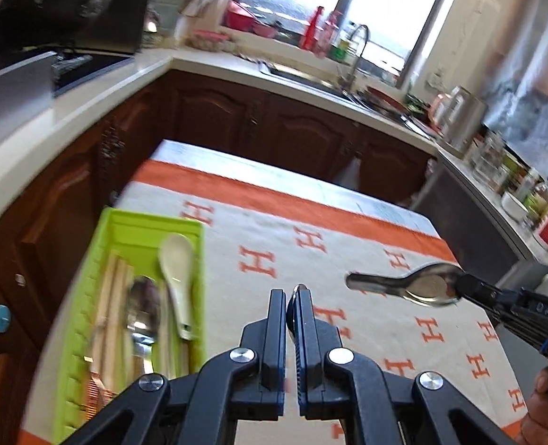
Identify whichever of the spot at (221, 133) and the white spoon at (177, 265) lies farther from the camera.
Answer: the spot at (221, 133)
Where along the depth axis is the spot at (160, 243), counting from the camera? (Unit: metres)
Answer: about 0.326 meters
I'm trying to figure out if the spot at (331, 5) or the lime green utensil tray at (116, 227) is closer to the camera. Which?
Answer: the lime green utensil tray at (116, 227)
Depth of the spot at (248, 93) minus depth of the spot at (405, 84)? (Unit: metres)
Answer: about -0.553 meters
